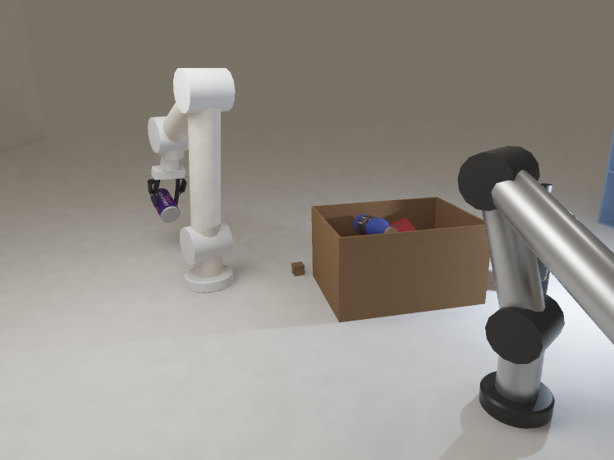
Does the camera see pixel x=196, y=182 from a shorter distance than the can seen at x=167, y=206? yes
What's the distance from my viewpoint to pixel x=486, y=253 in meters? 1.18 m
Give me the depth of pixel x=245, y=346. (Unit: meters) 1.05 m
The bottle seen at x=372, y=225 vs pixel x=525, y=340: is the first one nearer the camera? no
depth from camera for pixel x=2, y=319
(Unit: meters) 1.20 m
